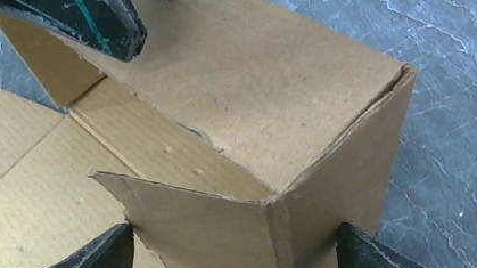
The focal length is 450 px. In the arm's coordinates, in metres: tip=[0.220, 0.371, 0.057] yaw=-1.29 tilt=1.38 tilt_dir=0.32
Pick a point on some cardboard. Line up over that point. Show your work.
Cardboard: pixel (251, 124)
Where the gripper would land: (233, 236)
Error right in the picture ≈ 0.014 m
Error up in the picture ≈ 0.014 m
Picture right, in the arm's axes = (cos(yaw), sin(yaw)) = (cos(-1.29), sin(-1.29)) = (0.277, -0.961)
Picture up, in the arm's axes = (-sin(yaw), cos(yaw)) = (0.961, 0.277)
Move = error right × picture right + error up × picture up = 0.014 × (0.277, -0.961) + 0.014 × (0.961, 0.277) = (0.017, -0.010) m
New position = tip + move = (0.220, 0.371) + (0.017, -0.010) = (0.237, 0.361) m
Distance to move = √(0.017² + (-0.010)²) = 0.01972 m
Already lined up (within 0.02 m)? 0.01972 < 0.02, so yes
